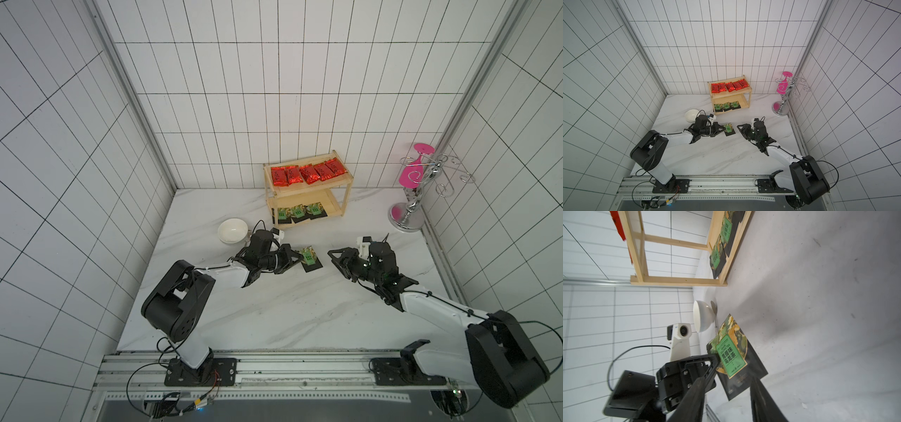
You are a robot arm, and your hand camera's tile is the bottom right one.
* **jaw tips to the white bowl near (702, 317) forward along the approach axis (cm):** 30.8
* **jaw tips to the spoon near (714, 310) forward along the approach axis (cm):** 35.2
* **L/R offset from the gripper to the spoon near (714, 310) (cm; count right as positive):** -5.3
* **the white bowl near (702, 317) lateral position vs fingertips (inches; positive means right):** -3.6
